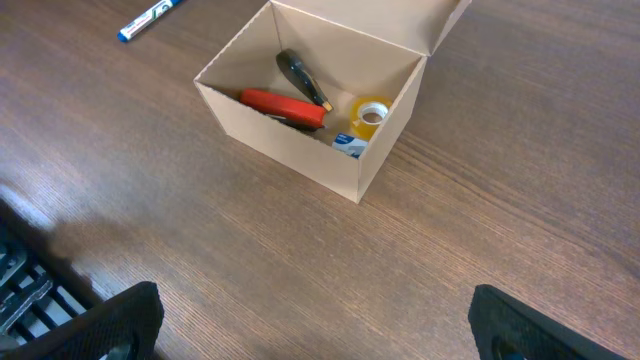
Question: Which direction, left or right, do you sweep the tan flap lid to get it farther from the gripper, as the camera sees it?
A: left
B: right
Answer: B

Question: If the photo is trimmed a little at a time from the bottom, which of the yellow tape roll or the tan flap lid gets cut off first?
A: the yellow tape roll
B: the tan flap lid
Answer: A

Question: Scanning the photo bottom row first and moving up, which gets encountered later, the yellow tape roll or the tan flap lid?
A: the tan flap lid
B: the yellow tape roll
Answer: A

